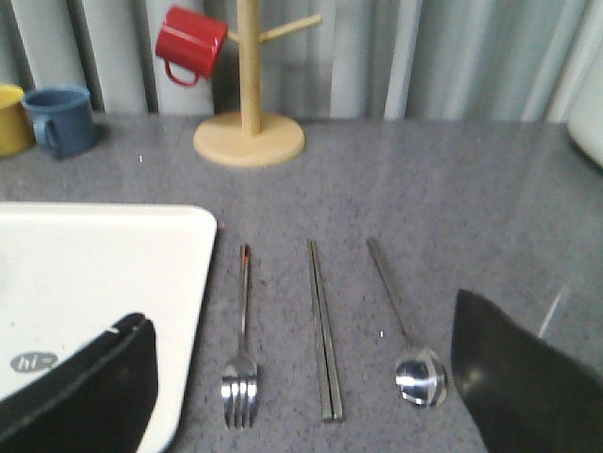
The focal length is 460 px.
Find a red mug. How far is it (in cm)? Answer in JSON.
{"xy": [191, 38], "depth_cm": 52.8}
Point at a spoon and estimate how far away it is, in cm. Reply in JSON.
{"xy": [421, 379], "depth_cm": 33.8}
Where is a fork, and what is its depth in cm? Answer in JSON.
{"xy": [239, 372], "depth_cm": 33.2}
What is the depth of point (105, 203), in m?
0.497
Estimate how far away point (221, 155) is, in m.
0.572
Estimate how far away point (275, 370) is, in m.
0.342
